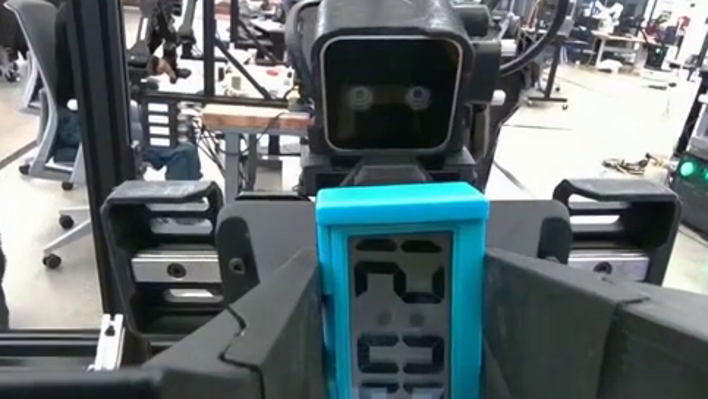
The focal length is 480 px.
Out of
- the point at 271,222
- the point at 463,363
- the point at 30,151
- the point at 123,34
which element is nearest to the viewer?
the point at 463,363

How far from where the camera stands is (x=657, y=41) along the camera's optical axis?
4.417 m

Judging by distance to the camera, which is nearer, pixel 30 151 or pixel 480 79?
pixel 480 79

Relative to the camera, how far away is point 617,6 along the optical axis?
4.475 m

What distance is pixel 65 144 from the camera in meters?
1.905

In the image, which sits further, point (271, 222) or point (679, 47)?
point (679, 47)

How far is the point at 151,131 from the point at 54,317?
2.557 feet

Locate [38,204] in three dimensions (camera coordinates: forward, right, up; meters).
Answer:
(2.541, -1.676, -0.027)

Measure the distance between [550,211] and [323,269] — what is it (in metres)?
0.075

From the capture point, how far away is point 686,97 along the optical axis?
381.7 cm

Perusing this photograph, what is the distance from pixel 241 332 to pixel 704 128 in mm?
4400

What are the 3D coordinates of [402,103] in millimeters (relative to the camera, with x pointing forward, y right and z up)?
(150, 15, 30)

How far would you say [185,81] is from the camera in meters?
1.828

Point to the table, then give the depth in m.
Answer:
[254, 119], 1.626 m

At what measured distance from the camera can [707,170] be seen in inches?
120.57

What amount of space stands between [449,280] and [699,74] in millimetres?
4345

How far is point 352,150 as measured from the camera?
6.17 inches

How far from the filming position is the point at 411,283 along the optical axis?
0.093 m
